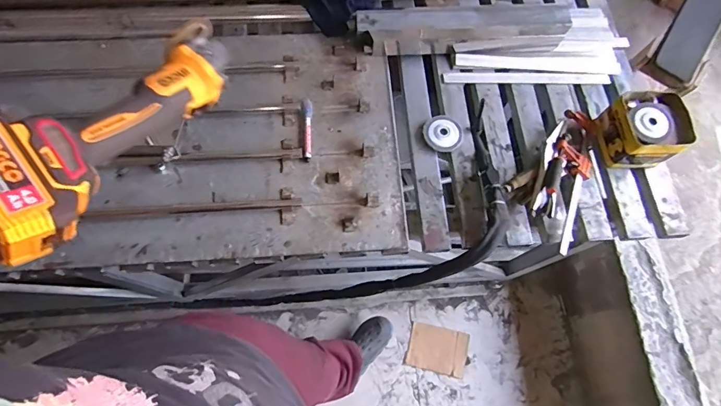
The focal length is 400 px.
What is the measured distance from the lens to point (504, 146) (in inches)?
31.21

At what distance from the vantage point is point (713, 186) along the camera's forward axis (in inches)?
55.81

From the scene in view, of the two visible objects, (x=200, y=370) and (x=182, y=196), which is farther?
(x=182, y=196)

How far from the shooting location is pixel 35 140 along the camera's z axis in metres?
0.359

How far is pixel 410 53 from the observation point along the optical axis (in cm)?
84.0

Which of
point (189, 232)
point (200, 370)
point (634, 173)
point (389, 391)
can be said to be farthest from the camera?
point (389, 391)

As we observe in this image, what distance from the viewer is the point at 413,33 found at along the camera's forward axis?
815 millimetres

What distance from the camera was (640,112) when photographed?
0.719m

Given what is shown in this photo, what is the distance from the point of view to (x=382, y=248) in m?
0.697

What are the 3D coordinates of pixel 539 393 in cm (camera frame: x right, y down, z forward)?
(65.6, 69.8, 146.0)

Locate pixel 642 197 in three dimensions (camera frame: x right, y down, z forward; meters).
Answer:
(0.546, -0.011, 0.772)

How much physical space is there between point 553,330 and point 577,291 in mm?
181

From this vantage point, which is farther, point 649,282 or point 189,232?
point 649,282

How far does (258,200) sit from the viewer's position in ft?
2.353

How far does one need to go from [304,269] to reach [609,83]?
1.049 meters

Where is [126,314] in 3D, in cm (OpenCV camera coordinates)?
(-74.1, 35.4, 126.3)

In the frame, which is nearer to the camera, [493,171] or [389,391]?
[493,171]

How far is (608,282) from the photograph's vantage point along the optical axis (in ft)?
4.284

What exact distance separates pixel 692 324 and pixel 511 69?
1.092 metres

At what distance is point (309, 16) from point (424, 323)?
3.722 feet

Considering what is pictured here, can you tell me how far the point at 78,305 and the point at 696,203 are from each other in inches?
82.03

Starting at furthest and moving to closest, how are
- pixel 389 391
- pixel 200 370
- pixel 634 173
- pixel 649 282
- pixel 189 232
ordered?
pixel 389 391 → pixel 649 282 → pixel 634 173 → pixel 189 232 → pixel 200 370

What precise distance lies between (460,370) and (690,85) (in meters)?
1.173
